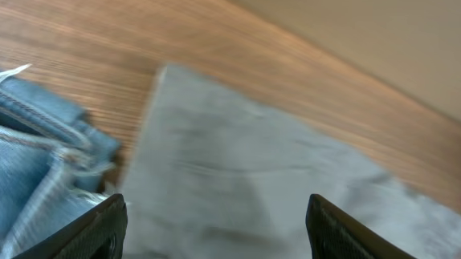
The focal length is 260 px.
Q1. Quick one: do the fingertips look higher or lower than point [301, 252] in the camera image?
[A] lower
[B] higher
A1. B

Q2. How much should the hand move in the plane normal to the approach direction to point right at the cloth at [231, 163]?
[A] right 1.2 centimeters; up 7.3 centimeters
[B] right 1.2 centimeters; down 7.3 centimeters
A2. B

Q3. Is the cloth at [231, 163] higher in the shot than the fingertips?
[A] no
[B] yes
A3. B

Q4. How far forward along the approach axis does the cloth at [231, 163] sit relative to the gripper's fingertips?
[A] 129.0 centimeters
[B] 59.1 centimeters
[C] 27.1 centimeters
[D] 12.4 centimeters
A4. D

